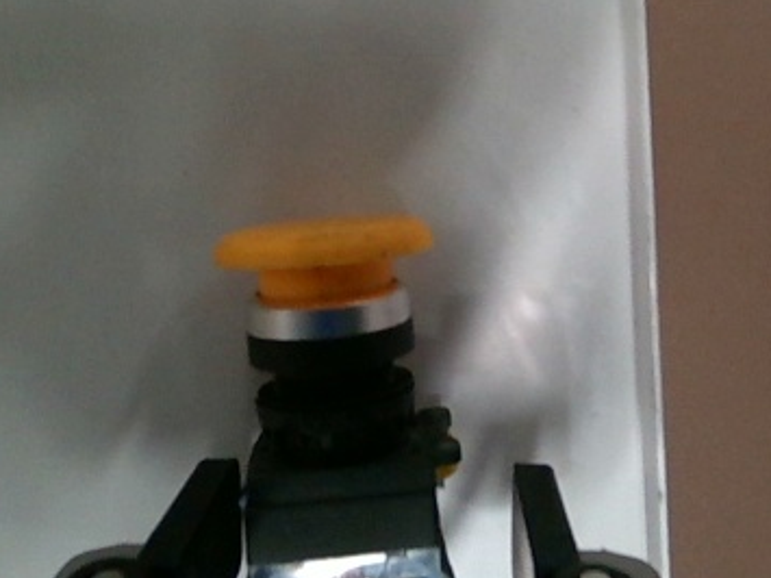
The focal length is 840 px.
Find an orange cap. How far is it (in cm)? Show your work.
Pixel: (324, 264)
Endpoints: (321, 221), (328, 305)
Span in pixels = sqrt((328 - 321)^2 + (305 - 221)^2) = 84 px
Physical span ≈ 1.6 cm
Distance from the camera = focal length * physical span / span in pixels = 840 * 1.6 / 84 = 16.0 cm
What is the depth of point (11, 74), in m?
0.166
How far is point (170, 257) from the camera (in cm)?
16.9
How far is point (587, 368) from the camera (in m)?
0.175
